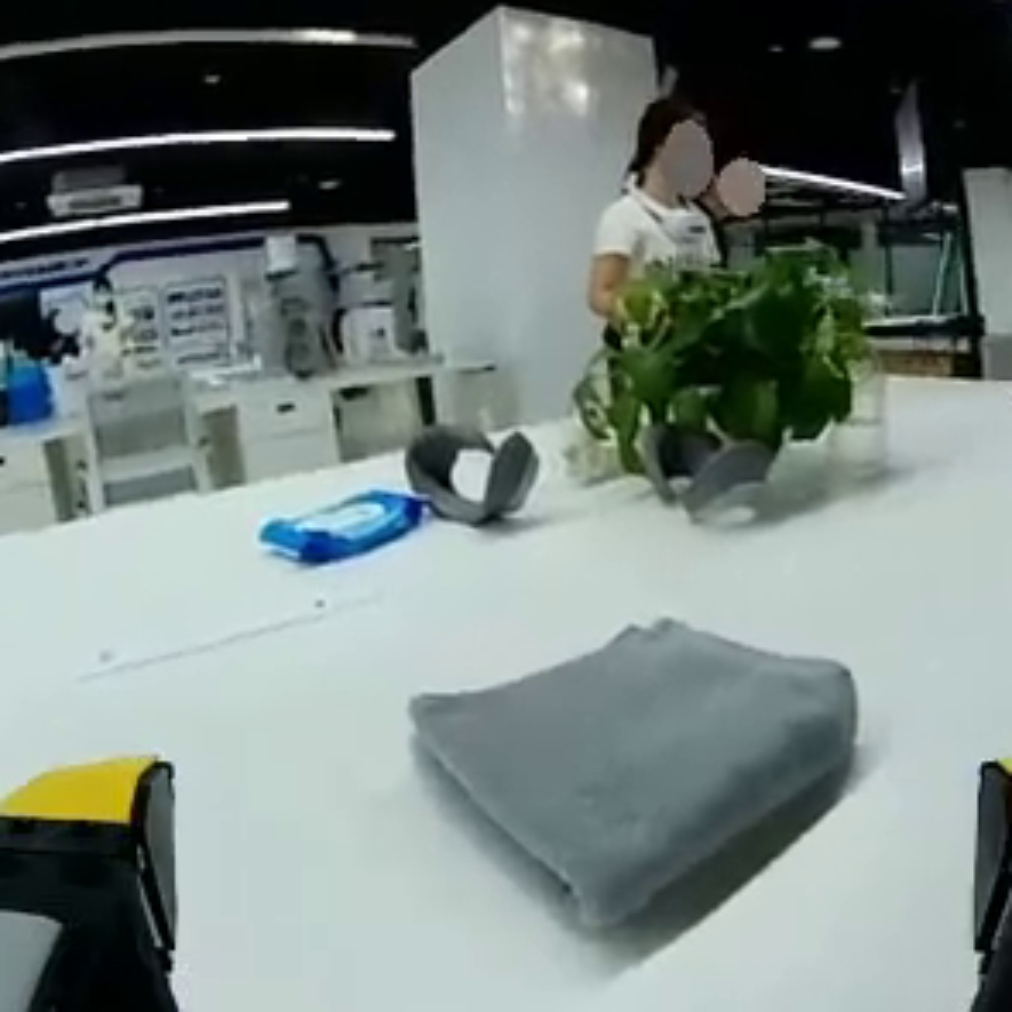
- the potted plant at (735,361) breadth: 37.7 cm
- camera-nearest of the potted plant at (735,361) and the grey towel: the grey towel
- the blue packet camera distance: 75.8 cm
